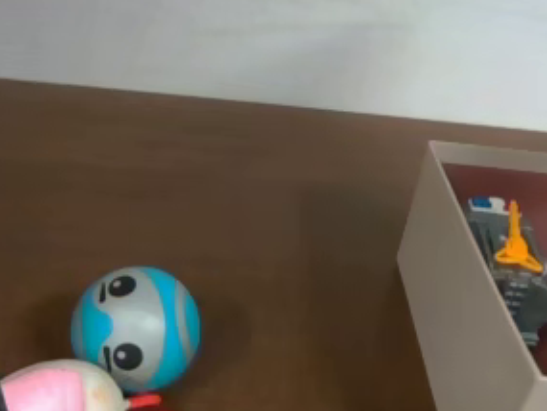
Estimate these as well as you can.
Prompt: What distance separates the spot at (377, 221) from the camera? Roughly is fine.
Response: Around 468 mm.

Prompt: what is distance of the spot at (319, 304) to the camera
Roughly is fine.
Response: 382 mm or so.

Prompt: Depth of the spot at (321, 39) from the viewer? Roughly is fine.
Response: 597 mm.

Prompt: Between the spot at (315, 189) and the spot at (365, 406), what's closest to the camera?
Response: Pretty sure it's the spot at (365, 406).

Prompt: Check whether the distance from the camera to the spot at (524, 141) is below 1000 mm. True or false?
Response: True

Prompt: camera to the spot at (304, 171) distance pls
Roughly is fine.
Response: Roughly 519 mm from the viewpoint.

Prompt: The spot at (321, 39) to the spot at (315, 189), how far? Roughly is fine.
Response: That's roughly 179 mm.

